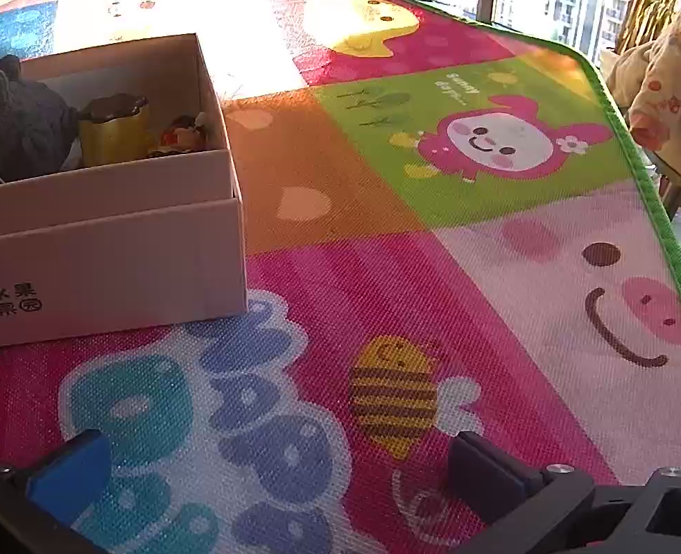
Report the point-to-point distance between the dark plush toy at pixel 7,130 and the yellow jar at pixel 115,137. 5.9 centimetres.
Of the dark plush toy at pixel 7,130 and the yellow jar at pixel 115,137, which sits deeper in the scene? The yellow jar.
Distance of the spot at pixel 533,248 from the lens? 24.5 centimetres.
Tell me how far it is between the spot at pixel 436,46 and the spot at pixel 634,146. 21.3 centimetres.
depth of the spot at pixel 634,146 30.9 centimetres.
